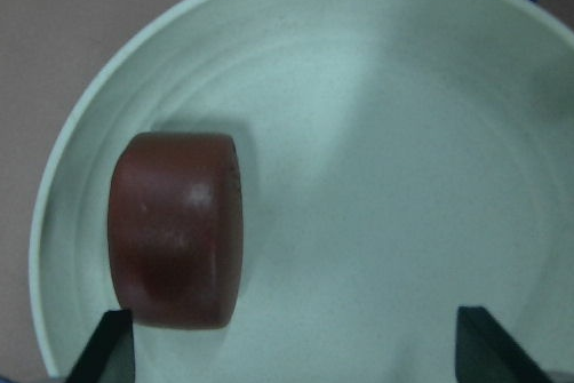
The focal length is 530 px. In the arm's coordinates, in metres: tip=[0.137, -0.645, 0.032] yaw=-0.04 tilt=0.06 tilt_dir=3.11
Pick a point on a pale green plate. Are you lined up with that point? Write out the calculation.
Pale green plate: at (419, 120)
Where the gripper would land: (290, 286)
Gap right in the picture ≈ 0.043 m
Gap up in the picture ≈ 0.059 m
Picture right, in the arm's axes = (cos(yaw), sin(yaw)) = (cos(-0.04), sin(-0.04)) = (0.999, -0.040)
Picture up, in the arm's axes = (-sin(yaw), cos(yaw)) = (0.040, 0.999)
Move = gap right × picture right + gap up × picture up = 0.043 × (0.999, -0.040) + 0.059 × (0.040, 0.999) = (0.045, 0.057) m
Goal = tip + move = (0.137, -0.645) + (0.045, 0.057) = (0.182, -0.588) m
Length of the move = √(0.045² + 0.057²) = 0.073 m
Lined up (within 0.02 m)? 0.073 ≥ 0.02, so no
